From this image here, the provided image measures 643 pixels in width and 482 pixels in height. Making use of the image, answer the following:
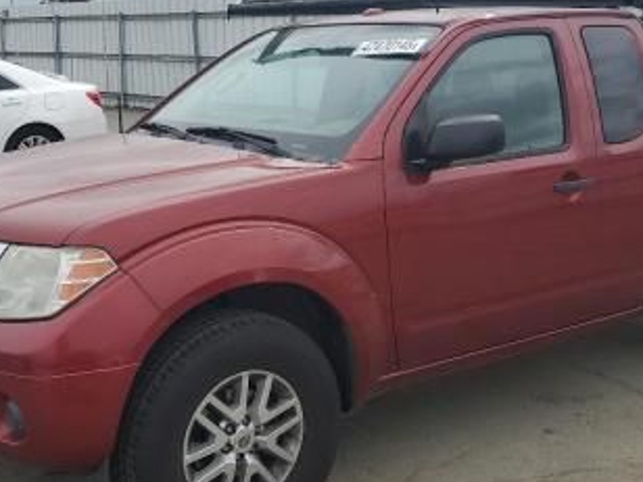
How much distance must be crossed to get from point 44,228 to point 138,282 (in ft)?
1.11

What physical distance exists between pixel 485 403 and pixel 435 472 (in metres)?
0.83

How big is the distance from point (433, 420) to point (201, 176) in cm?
178

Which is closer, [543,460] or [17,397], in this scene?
[17,397]

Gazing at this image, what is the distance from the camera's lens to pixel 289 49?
475 centimetres

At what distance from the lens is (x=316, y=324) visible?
154 inches

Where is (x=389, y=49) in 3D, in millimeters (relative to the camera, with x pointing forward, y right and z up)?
(4264, 270, 762)

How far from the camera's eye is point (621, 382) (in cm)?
531

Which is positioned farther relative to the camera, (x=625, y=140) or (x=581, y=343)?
(x=581, y=343)

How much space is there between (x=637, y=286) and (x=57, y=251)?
9.00 feet

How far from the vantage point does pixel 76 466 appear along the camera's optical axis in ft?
10.9

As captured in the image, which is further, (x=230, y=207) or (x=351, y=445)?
(x=351, y=445)

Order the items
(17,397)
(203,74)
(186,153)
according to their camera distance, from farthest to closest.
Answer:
(203,74) → (186,153) → (17,397)

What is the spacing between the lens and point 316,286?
12.1ft

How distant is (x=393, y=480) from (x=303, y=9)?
2169mm

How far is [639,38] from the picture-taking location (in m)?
4.92

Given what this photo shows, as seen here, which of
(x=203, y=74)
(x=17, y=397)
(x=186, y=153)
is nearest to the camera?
(x=17, y=397)

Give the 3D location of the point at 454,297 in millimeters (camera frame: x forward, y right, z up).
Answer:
(4131, 511, -217)

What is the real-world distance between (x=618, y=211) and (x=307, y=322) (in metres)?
1.61

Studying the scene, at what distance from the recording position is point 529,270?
4364 millimetres

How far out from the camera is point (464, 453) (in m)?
4.47

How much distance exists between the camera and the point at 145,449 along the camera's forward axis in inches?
131

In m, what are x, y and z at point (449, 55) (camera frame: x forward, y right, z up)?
(4.18, 0.50, 0.72)
